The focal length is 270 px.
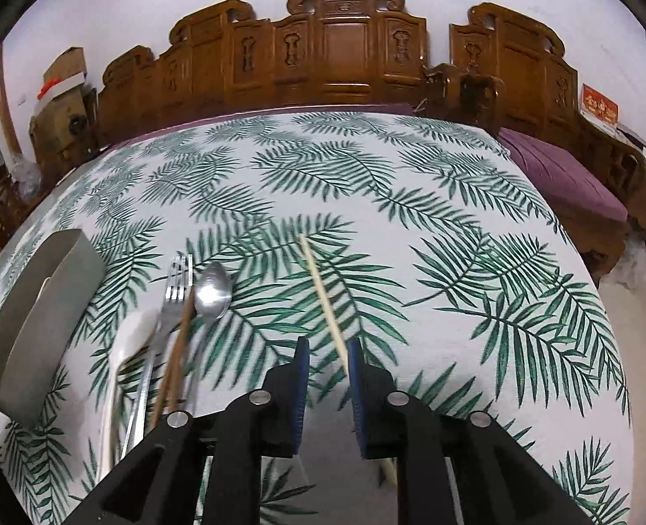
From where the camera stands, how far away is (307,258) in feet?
0.681

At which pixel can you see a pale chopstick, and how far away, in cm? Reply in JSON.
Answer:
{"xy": [323, 298], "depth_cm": 17.7}

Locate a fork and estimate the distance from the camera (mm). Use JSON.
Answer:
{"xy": [176, 287], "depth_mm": 200}

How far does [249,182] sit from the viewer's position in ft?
1.030

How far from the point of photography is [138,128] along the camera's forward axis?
1.262m

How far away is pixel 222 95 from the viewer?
1106 millimetres

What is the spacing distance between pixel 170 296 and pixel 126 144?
5.380ft

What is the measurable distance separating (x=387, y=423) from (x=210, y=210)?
27.6 centimetres

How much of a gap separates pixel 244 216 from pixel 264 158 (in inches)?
5.79

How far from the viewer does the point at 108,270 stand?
225mm

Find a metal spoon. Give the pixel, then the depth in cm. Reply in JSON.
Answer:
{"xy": [213, 291], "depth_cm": 17.5}

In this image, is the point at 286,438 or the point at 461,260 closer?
the point at 286,438

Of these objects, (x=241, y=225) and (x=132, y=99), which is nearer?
(x=241, y=225)

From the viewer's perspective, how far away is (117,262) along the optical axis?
232 mm

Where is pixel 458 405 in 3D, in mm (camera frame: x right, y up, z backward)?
(76, -79, -122)

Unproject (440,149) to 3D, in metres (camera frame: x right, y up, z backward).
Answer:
(0.181, 0.180, -0.368)

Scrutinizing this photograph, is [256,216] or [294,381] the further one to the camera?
[256,216]

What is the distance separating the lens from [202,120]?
1134mm

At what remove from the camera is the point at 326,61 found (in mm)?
955

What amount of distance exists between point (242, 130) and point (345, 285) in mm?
459
